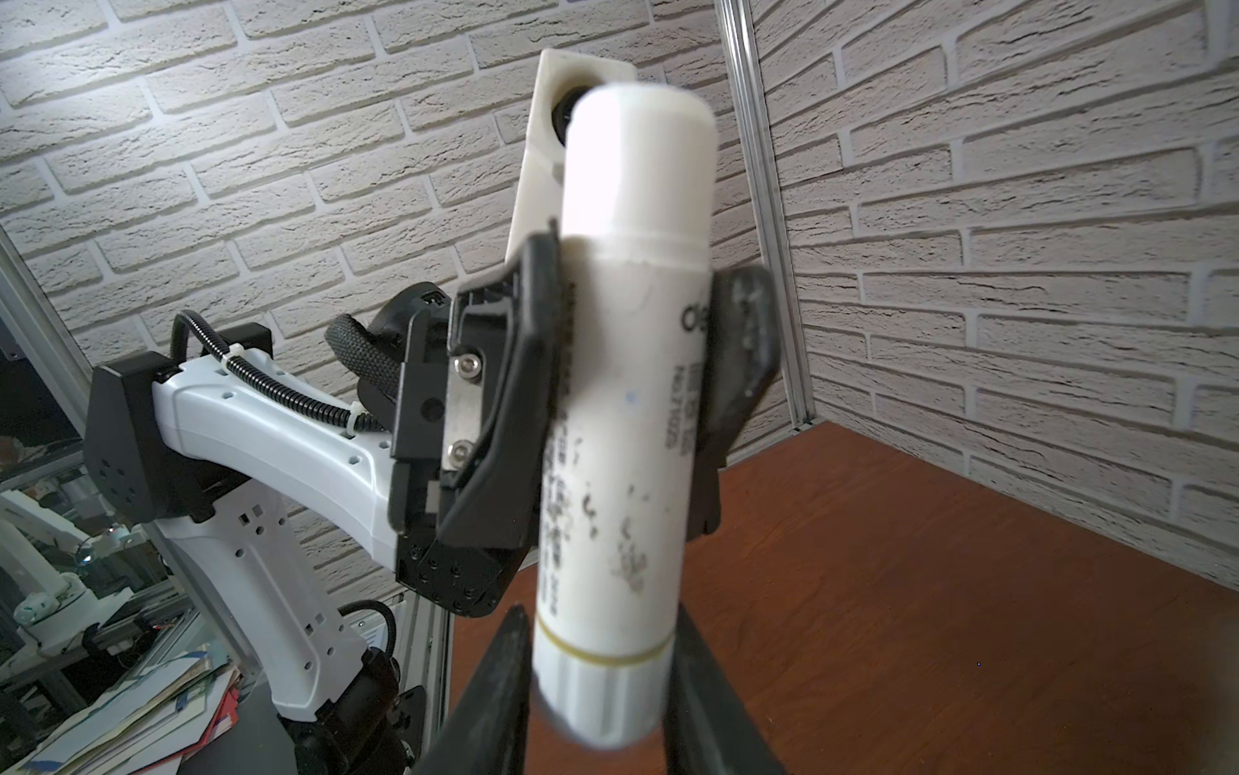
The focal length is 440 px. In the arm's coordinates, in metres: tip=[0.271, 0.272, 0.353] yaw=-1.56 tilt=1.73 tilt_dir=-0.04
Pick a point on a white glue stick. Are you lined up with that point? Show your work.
White glue stick: pixel (643, 135)
Spot straight below the gripper: (588, 626)
Offset right in the image ≈ 0.035 m
Offset up in the image ≈ -0.013 m (as if seen from straight overhead; perspective puts the point's pixel above the landing spot)
Image right, in the arm's axes = (cos(yaw), sin(yaw)) = (cos(-1.56), sin(-1.56)) = (0.011, -1.000)
Image up, in the arm's axes = (-sin(yaw), cos(yaw)) = (1.000, 0.011)
Move = offset right × image right + offset up × image up = 0.035 × (0.011, -1.000) + (-0.013) × (1.000, 0.011) = (-0.013, -0.035) m
Goal = tip + move = (0.271, 0.272) + (-0.013, -0.035) = (0.258, 0.237) m
Distance to move = √((-0.013)² + (-0.035)²) = 0.037 m
Lined up (within 0.02 m)? 0.037 ≥ 0.02, so no
